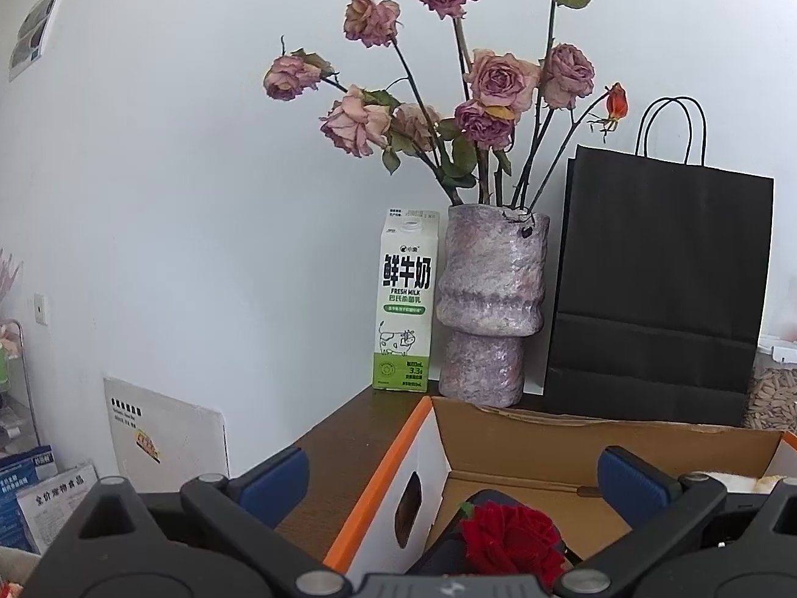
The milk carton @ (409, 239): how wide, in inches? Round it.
3 inches

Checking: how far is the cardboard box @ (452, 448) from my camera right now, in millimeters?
365 millimeters

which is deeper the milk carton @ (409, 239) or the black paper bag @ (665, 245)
The milk carton

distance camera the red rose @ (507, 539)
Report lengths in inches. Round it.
7 inches

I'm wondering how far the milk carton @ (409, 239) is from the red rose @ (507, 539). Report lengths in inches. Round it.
17 inches

